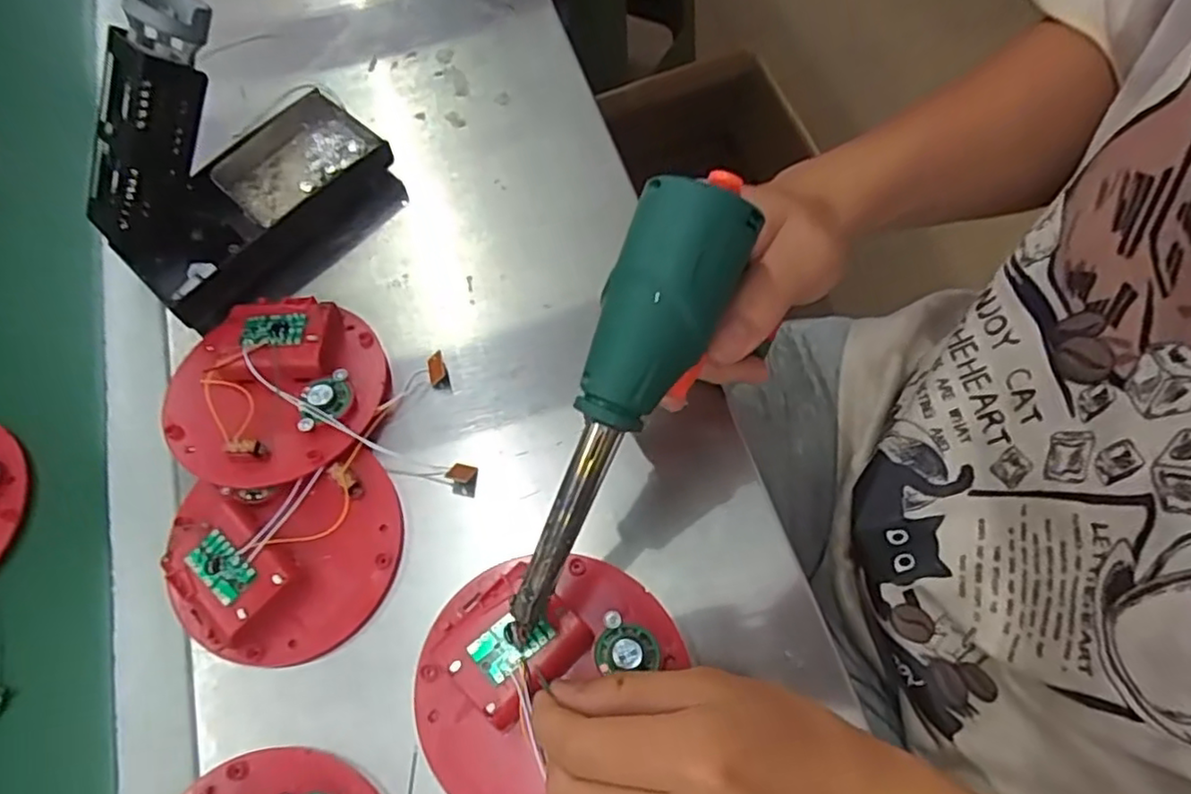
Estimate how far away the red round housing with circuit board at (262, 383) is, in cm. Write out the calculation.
Opposite edges: (165, 392), (391, 392)
Real size ≈ 12.2 cm
Size in pixels = 391 - 165 = 226 px
Focal length ≈ 660 px
Distance = focal length · real size / size in pixels = 660 · 12.2 / 226 = 35.6 cm
